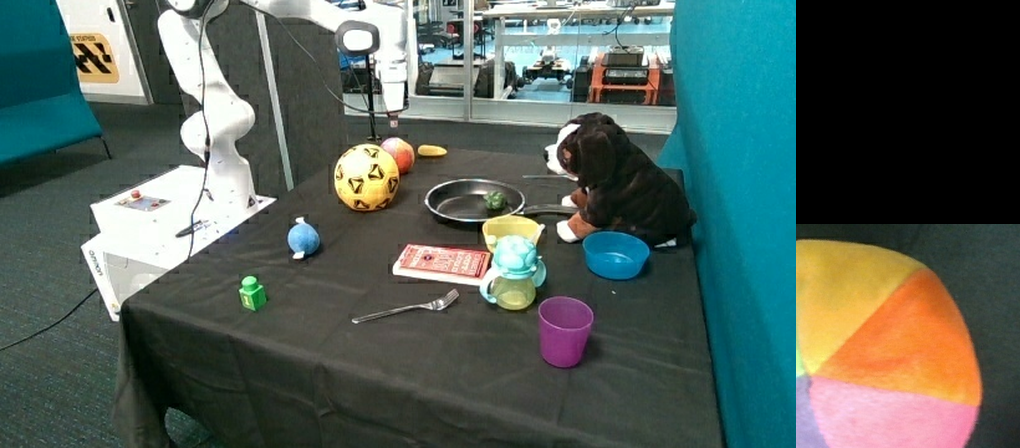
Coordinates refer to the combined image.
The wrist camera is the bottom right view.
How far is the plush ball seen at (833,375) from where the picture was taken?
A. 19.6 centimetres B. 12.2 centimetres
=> B
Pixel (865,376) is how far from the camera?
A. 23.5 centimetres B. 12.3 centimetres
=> B
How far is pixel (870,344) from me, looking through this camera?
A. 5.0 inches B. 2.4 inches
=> A
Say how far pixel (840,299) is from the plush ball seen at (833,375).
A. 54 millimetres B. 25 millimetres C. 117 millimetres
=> B
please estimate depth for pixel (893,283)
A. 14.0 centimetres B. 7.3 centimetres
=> A
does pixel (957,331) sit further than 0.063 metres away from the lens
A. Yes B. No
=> A
